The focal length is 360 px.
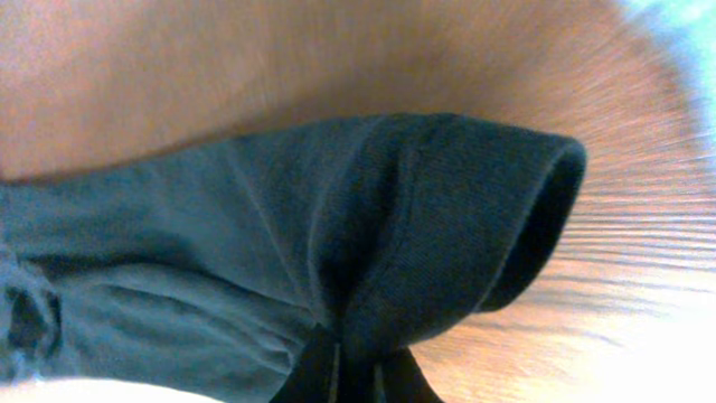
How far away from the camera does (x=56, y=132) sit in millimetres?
289

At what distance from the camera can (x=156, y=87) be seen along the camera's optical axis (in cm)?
22.0

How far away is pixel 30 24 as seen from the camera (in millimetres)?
291

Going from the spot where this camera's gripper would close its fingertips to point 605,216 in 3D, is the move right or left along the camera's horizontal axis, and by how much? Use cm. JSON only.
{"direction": "right", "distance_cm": 8.0}

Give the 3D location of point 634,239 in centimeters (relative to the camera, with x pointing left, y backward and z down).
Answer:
(-8.7, -11.2, 1.2)

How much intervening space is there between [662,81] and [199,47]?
20.4cm

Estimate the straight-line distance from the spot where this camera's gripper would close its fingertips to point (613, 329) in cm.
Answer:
8.7

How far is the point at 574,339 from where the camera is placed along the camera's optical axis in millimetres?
123

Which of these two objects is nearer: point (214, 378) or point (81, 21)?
point (214, 378)

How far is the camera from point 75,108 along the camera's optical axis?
0.887ft

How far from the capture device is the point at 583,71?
0.373 feet

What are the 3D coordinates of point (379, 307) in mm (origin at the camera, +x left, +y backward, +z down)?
(-6, -92, 27)

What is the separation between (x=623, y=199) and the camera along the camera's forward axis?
0.367 feet

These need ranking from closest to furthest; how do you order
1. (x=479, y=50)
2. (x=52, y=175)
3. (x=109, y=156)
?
1. (x=479, y=50)
2. (x=109, y=156)
3. (x=52, y=175)

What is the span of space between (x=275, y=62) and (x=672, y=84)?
15.0cm

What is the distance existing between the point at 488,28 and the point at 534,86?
0.086ft

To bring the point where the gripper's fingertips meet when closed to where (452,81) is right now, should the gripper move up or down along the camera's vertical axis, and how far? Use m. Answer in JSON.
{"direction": "up", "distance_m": 0.079}

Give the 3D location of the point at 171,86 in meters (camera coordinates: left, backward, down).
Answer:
(0.108, -0.213, -0.067)

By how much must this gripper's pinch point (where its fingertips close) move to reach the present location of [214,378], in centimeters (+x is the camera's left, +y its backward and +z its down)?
(8.5, -12.4, 7.3)

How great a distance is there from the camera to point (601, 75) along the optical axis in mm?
112

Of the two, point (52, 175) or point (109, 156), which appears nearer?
point (109, 156)

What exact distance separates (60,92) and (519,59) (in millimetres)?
326

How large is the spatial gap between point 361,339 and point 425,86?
99 millimetres

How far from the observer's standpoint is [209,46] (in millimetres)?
194

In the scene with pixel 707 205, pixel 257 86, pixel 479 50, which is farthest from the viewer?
pixel 257 86

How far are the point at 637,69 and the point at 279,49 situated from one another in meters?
0.140

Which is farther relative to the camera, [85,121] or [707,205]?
[85,121]
